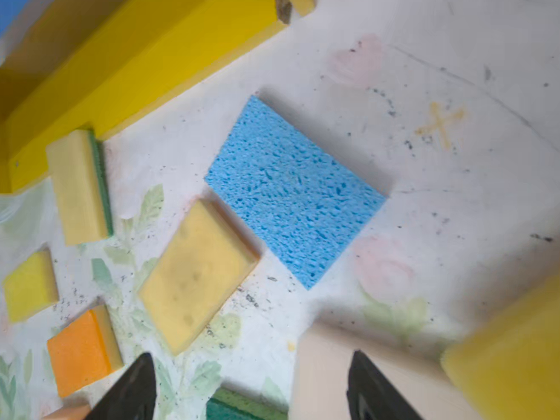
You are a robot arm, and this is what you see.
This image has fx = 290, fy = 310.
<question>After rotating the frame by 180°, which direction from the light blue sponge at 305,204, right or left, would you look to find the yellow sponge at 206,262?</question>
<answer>right</answer>
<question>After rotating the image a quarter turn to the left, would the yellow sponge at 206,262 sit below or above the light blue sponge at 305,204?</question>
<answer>below</answer>
